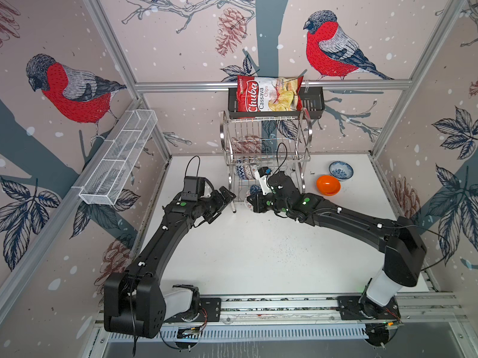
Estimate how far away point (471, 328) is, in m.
0.713
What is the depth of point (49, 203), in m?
0.592
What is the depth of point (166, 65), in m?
0.921
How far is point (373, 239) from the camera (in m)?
0.483
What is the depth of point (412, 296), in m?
0.782
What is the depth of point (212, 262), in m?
0.857
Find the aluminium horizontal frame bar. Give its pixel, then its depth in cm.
(306, 84), 93.7 cm
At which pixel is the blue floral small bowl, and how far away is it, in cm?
(342, 170), 114.5 cm
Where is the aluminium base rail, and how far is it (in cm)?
(243, 319), 72.9 cm
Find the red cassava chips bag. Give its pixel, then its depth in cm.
(254, 94), 90.8 cm
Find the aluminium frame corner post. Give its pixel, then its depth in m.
(110, 34), 0.795 m
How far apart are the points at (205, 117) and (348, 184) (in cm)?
80.9
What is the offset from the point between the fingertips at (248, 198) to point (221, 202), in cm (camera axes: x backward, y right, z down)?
6.1, -8.7, 0.6
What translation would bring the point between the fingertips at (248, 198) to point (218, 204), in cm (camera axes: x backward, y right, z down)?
5.7, -9.8, 1.4
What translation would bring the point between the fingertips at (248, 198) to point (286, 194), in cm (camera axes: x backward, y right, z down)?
18.4, 12.0, -3.1
